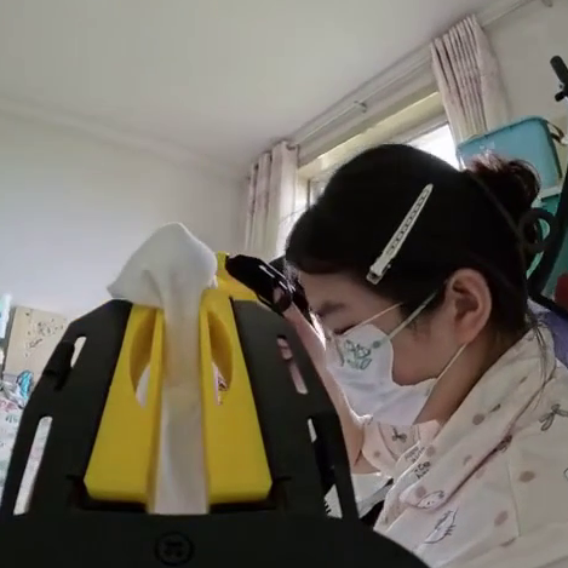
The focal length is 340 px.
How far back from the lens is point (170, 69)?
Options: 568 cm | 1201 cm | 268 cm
268 cm
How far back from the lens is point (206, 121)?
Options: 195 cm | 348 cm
348 cm
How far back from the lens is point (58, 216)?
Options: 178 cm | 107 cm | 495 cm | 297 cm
297 cm
